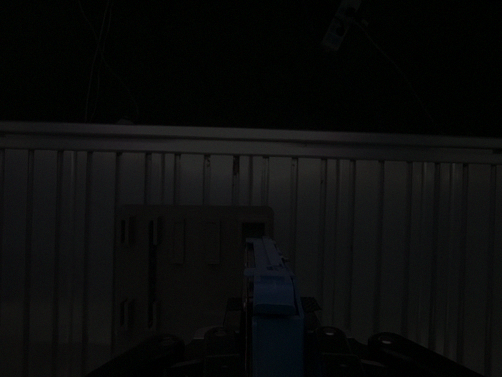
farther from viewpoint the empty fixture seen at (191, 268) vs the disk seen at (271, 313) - the empty fixture
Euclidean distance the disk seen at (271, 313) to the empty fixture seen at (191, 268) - 30 cm
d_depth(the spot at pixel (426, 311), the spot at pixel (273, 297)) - 30 cm
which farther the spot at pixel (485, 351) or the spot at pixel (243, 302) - the spot at pixel (485, 351)
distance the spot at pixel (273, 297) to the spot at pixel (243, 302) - 3 cm
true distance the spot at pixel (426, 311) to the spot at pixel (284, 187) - 26 cm
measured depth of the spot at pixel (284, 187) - 42 cm
